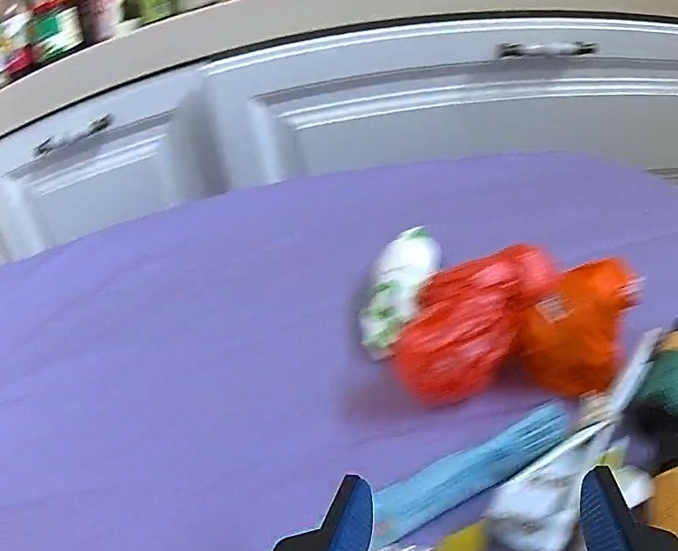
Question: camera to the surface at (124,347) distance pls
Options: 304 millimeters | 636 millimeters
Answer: 304 millimeters

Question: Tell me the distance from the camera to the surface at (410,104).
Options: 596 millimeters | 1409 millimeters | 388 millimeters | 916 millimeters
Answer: 596 millimeters

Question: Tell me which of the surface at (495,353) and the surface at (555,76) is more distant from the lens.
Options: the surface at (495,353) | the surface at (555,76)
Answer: the surface at (555,76)

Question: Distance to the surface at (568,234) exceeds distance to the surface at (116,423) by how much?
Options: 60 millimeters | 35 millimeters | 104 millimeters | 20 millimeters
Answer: 60 millimeters

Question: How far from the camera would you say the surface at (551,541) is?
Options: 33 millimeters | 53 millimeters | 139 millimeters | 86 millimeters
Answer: 139 millimeters

